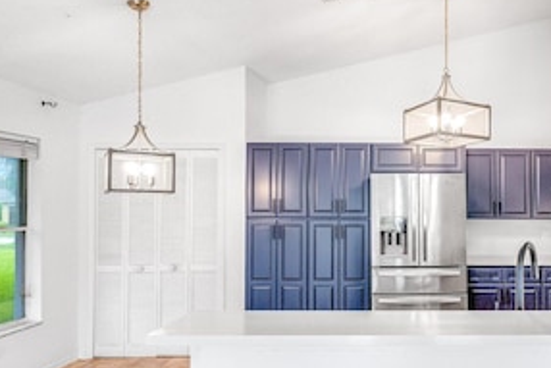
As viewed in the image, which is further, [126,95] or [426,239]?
[126,95]

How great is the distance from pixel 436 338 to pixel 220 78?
13.5 feet

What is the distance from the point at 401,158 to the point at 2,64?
9.83 ft

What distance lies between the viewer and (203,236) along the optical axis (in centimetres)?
528

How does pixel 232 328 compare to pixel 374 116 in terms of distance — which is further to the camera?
pixel 374 116

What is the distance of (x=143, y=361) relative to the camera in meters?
5.25

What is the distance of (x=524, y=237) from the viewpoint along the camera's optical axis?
189 inches

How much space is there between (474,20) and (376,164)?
1604mm

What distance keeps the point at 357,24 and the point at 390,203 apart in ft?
4.80

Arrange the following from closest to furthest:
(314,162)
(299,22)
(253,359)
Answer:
(253,359) → (299,22) → (314,162)

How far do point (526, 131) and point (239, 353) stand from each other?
14.2ft

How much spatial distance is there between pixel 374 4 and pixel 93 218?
3.23 m

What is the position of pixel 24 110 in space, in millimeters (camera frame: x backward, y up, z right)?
(-4874, 566, -1879)

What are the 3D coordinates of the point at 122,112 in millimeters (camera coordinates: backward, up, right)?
(-5494, 650, -1324)

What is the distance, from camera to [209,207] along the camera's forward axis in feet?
17.3

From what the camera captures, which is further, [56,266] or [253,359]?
[56,266]

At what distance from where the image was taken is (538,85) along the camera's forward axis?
4.94 m

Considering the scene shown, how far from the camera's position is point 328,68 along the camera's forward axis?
535 centimetres

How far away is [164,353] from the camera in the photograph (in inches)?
212

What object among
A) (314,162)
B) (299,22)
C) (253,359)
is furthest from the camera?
(314,162)

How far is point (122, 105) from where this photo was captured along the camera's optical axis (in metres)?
5.50

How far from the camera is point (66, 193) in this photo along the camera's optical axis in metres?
5.35

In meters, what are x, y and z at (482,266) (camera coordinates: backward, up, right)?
(-4.39, -0.72, 1.79)
